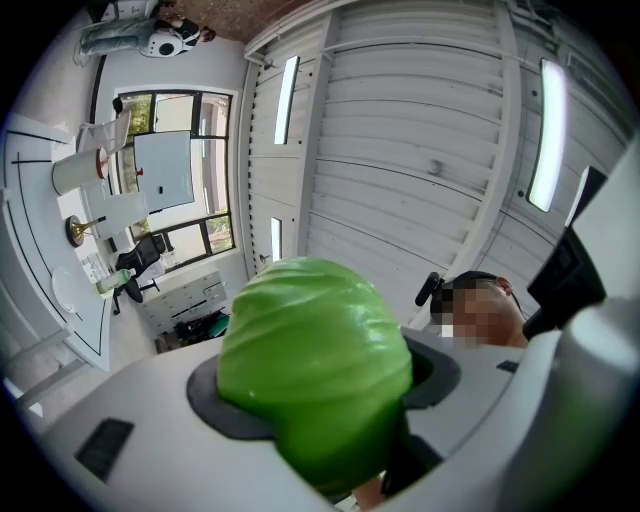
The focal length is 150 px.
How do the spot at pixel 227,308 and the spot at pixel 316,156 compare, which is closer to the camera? The spot at pixel 316,156.
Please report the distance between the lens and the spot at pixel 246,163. 2.64 metres.
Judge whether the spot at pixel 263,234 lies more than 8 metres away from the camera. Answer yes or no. No.
